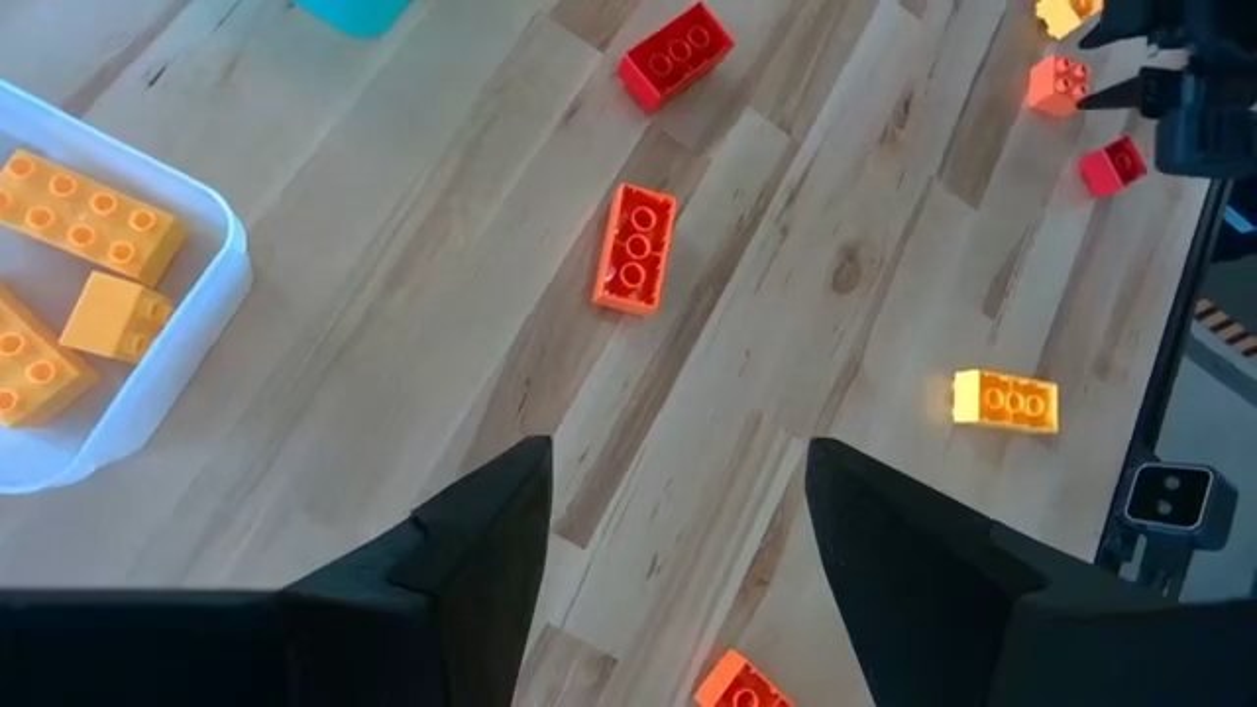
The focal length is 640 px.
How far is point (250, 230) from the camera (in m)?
0.308
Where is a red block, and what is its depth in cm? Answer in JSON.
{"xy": [1114, 167], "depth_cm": 45.2}
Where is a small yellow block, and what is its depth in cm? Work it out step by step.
Location: (120, 315)
Edge pixels: (103, 355), (134, 283)
Span in pixels = sqrt((134 - 103)^2 + (355 - 283)^2) = 78 px
Real span: about 3.2 cm
Distance from the camera = focal length * real span / span in pixels = 640 * 3.2 / 78 = 26.3 cm
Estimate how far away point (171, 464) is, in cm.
28.5
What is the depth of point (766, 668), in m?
0.351
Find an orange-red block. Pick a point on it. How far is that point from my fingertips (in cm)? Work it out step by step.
Where the fingertips would meet: at (691, 470), depth: about 11.0 cm
Orange-red block: at (635, 246), depth: about 34.8 cm
Forward = object depth - fingertip depth = 34.8 - 11.0 = 23.8 cm
Right of the fingertips: about -0.8 cm
Down from the fingertips: about -8.1 cm
Distance = sqrt(forward^2 + right^2 + down^2) = sqrt(23.8^2 + (-0.8)^2 + (-8.1)^2) = 25.2 cm
